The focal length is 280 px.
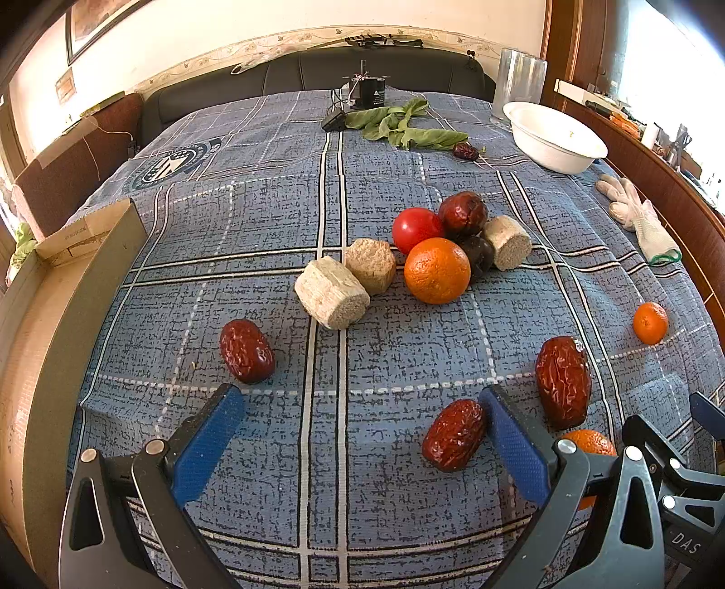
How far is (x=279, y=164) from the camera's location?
0.24m

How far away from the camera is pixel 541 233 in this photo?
0.592ft

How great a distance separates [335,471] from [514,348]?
101mm

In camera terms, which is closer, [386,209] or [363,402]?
[363,402]

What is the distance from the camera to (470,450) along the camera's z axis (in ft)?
0.28

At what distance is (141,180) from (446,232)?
1.257ft

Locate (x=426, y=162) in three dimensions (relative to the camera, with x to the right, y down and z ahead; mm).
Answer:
(58, -128, 223)

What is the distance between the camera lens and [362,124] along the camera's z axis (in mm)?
290

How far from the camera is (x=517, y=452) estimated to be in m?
0.07

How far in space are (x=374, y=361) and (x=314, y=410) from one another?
0.03 m

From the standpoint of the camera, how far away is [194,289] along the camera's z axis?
148 millimetres

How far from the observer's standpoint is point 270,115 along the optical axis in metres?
0.36

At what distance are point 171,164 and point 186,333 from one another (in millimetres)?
305

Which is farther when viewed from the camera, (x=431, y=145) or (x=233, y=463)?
(x=431, y=145)

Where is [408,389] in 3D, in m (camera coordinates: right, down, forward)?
(0.020, 0.036, 0.114)

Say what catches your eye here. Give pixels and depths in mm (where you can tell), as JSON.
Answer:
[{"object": "red tomato", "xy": [415, 229], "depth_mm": 140}, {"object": "wrinkled red date", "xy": [455, 433], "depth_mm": 87}, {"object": "small mandarin", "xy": [650, 322]}, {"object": "cardboard box", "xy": [67, 291]}, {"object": "blue plaid cloth", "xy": [326, 203], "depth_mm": 183}, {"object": "larger date", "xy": [564, 381], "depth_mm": 95}]

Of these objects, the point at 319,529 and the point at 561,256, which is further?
the point at 561,256

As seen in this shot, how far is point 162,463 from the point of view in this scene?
54 mm
